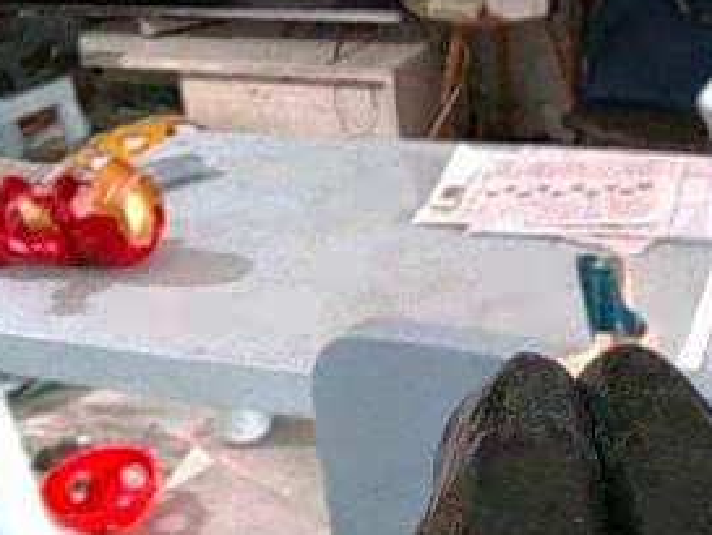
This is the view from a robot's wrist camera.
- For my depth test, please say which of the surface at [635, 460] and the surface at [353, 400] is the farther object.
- the surface at [353, 400]
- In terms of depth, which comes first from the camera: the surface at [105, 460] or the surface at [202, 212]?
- the surface at [202, 212]
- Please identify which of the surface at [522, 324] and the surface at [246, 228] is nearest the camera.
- the surface at [522, 324]
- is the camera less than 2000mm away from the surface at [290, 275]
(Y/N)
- Y
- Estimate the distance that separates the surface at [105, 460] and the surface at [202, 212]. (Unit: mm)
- 450mm
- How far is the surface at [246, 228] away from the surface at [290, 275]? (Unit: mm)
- 123mm
